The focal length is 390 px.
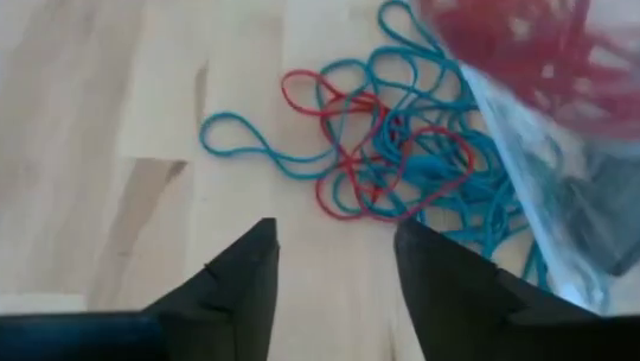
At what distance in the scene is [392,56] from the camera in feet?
0.83

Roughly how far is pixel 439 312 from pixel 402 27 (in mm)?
226

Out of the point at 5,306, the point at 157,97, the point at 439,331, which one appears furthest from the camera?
the point at 157,97

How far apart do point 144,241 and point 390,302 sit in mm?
133

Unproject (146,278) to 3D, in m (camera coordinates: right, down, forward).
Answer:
(-0.087, 0.049, 0.191)

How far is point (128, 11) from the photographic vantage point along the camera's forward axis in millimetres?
236

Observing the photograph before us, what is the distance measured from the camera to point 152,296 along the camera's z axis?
0.19 m

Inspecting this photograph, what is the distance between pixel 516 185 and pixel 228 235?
0.555 ft

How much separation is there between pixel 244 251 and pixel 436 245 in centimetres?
4.3

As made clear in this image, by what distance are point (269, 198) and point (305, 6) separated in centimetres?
13.5

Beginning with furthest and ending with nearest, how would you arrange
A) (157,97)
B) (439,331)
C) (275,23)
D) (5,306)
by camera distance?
(275,23) → (157,97) → (5,306) → (439,331)

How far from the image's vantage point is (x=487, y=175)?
0.24m

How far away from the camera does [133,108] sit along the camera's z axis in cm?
21.7

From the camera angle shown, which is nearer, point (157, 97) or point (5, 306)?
point (5, 306)

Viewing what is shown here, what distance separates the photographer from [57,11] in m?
0.23

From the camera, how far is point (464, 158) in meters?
0.24

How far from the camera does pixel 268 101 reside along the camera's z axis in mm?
232

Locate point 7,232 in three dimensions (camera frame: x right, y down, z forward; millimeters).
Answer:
(-157, 26, 187)

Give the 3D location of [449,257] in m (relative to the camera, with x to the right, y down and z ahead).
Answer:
(0.027, 0.016, 0.082)

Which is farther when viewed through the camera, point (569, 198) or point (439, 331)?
point (569, 198)

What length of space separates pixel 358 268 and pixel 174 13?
0.19 meters

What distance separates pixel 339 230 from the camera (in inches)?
8.42

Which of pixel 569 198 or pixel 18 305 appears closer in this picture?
pixel 18 305
